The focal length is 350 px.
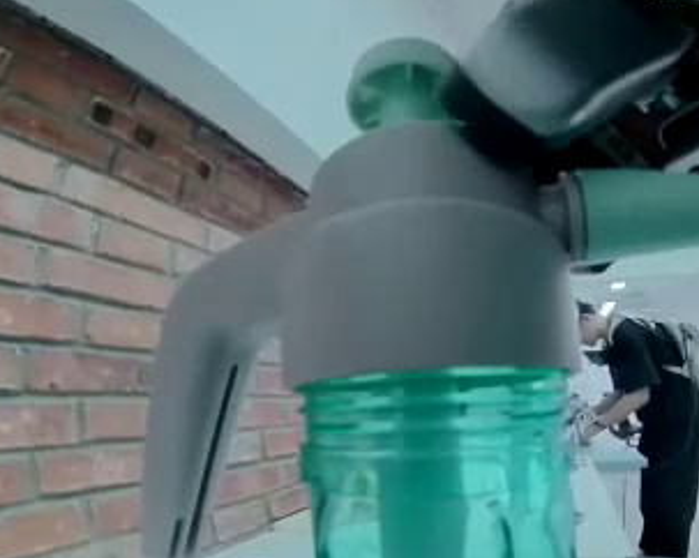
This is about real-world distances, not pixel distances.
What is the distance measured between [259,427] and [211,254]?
0.310m

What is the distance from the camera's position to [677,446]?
37.73 inches

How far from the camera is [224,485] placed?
0.506m

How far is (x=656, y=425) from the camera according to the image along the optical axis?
1.040m

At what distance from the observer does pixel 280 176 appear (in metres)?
0.816

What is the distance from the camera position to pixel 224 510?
0.488 metres

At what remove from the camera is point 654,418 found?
1.055 metres

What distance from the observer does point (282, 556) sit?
42.2 cm

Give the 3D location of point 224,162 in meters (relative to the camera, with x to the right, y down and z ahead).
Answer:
(-0.233, -0.220, 0.692)

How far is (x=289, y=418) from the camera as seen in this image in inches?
26.47

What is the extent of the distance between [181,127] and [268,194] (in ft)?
0.726

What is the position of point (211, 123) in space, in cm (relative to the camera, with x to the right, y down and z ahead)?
(-25.1, -28.3, 65.6)

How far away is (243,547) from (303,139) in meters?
0.696

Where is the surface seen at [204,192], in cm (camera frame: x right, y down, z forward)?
(-25.0, -15.5, 64.0)

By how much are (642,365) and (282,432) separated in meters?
1.445

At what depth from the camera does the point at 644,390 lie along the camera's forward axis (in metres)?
1.074

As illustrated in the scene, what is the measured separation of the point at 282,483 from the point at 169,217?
0.498 metres
